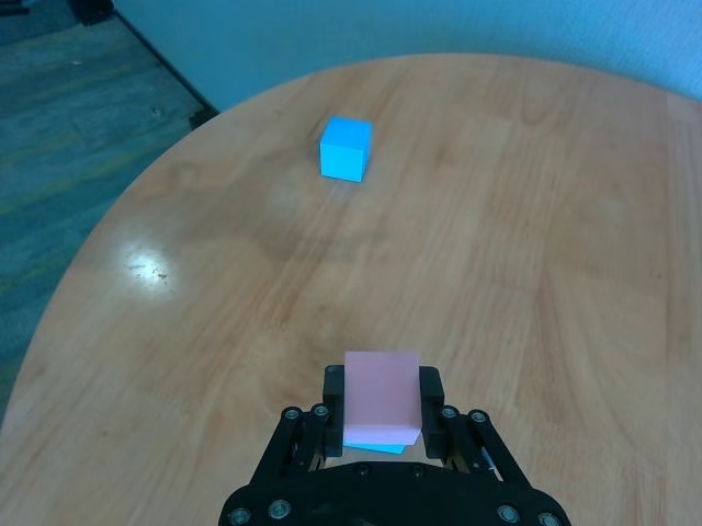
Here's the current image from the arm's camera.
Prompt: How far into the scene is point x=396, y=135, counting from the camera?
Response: ~13.7 inches

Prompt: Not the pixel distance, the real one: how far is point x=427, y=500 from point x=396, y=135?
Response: ~11.8 inches

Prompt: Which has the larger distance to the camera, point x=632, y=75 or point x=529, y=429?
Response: point x=632, y=75

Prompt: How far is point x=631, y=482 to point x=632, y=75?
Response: ~15.3 inches

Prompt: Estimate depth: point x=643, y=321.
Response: ~10.1 inches

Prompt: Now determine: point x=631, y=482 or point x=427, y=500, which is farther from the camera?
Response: point x=631, y=482

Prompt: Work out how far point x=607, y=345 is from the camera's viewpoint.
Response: ~9.7 inches

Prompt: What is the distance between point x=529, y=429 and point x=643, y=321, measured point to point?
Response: ~4.1 inches

